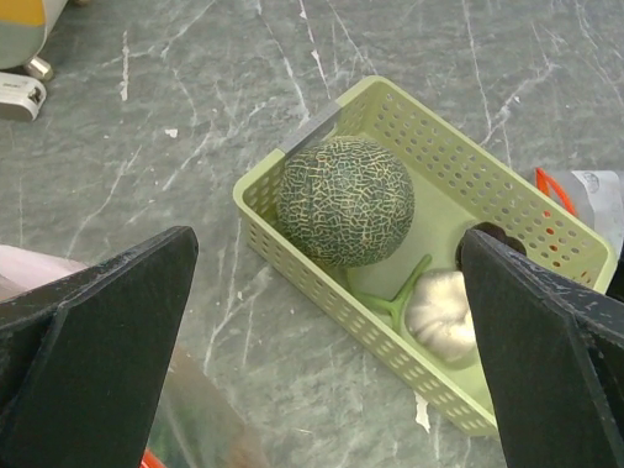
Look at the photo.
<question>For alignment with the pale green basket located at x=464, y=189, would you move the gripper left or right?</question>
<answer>Going by the photo, right.</answer>
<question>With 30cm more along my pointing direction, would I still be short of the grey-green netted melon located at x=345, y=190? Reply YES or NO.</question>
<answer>NO.</answer>
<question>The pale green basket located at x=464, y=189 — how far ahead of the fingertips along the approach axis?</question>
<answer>9.5in along the approach axis.</answer>
